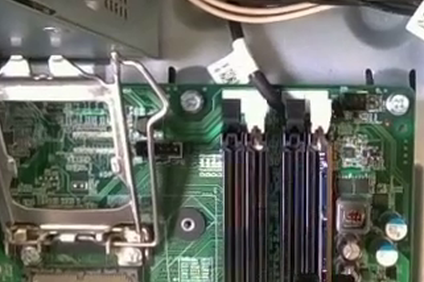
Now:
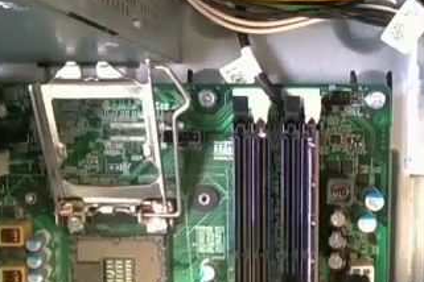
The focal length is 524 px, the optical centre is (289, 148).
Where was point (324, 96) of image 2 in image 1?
[334, 100]
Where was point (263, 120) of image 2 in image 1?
[259, 129]
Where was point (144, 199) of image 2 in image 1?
[113, 225]
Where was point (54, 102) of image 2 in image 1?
[3, 105]
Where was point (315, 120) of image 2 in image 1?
[323, 129]
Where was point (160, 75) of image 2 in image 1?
[132, 73]
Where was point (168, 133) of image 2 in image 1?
[142, 144]
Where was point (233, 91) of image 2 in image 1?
[223, 93]
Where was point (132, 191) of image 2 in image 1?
[99, 215]
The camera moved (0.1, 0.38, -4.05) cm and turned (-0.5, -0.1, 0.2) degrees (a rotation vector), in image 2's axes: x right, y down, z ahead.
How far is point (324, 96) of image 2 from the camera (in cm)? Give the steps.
In image 1: (334, 100)
Lens distortion: small
Corrected for the turn = (334, 100) rotated by (0.5, 0.1, -0.2) degrees = (335, 95)
Parallax in x = 335 − 324 = 11 px
Pixels from centre = 335 − 289 = 46 px
Depth = (focal length × move right − pixels from centre × move ahead) ÷ parallax = (524 × 0.1 − 46 × (-4.05)) ÷ 11 = (52.4 − (-186.3)) ÷ 11 = 238.7 ÷ 11 = 21.7 cm
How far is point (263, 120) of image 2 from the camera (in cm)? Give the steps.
In image 1: (259, 129)
Lens distortion: small
Corrected for the turn = (259, 129) rotated by (0.5, 0.1, -0.2) degrees = (260, 125)
Parallax in y = 125 − 120 = 5 px, too small to triangulate
Depth by eye ≈ 21.1 cm
